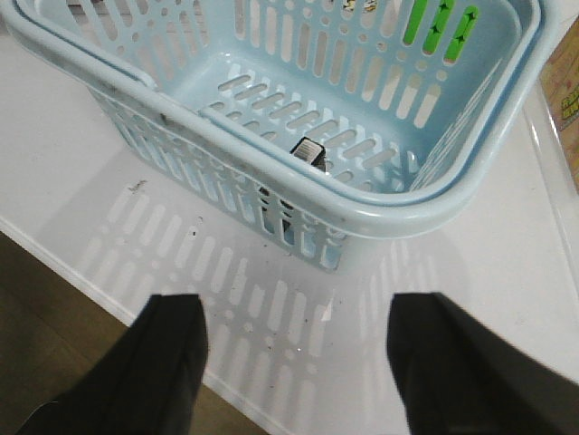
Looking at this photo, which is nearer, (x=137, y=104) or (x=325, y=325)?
(x=137, y=104)

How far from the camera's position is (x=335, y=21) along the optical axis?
0.393m

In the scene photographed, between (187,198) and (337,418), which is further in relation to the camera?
(187,198)

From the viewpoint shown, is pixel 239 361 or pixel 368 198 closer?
pixel 368 198

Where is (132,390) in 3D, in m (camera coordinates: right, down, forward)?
(-0.027, 0.032, 0.079)

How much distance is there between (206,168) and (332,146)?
0.157 meters

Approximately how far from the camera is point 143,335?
0.313ft

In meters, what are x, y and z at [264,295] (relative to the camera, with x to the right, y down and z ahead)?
(-0.019, 0.075, 0.378)

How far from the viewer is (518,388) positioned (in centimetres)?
7.2

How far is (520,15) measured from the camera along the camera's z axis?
0.291m

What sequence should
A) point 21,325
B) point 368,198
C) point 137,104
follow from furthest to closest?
point 21,325 > point 137,104 > point 368,198

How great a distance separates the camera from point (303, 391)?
1.132 feet

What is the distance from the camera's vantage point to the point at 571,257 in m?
0.402

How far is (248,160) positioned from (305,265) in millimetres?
186

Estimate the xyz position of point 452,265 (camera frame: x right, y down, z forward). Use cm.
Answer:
(14.7, 5.1, 39.6)

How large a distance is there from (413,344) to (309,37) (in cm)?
38.0

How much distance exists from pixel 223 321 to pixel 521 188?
30.8 cm

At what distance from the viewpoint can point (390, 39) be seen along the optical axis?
0.375 meters

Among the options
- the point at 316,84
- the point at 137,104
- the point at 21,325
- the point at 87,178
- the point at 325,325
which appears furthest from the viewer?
the point at 21,325

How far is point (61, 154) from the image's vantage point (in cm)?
43.7

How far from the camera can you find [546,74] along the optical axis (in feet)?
1.558

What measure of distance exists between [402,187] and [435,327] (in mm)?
337

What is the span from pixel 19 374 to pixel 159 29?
0.996 meters
